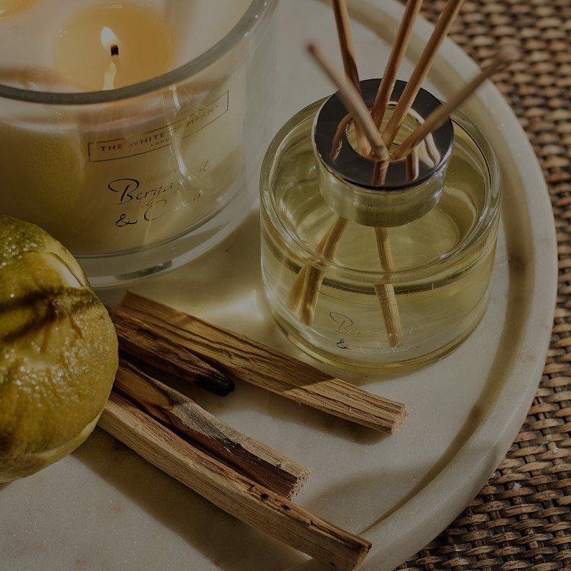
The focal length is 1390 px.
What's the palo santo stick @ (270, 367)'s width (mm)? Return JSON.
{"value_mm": 12}
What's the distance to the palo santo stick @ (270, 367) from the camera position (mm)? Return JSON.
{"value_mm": 442}
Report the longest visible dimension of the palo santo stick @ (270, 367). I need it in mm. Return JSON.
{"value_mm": 96}
